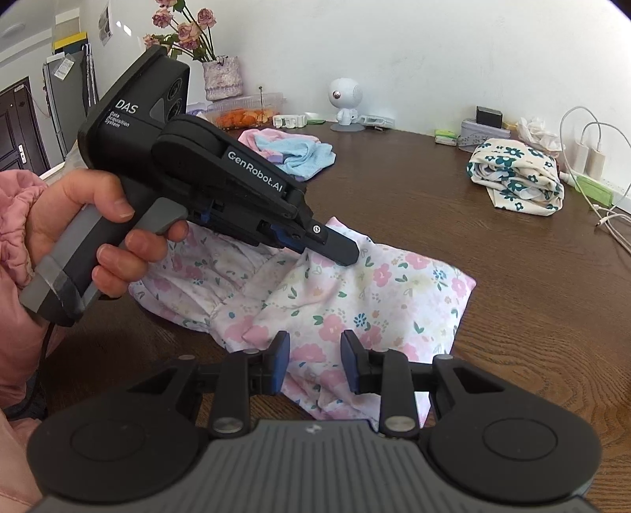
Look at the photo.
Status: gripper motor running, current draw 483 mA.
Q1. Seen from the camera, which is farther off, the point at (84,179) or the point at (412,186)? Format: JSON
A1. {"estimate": "point at (412,186)"}

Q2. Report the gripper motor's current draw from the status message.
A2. The gripper motor's current draw is 483 mA.

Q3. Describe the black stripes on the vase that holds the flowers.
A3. The vase has no black stripes; it is a pale pinkish colour.

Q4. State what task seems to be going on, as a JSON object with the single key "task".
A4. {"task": "folding floral fabric on a table with hand-held grippers"}

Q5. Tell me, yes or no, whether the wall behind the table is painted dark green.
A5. No, the wall behind the table is white.

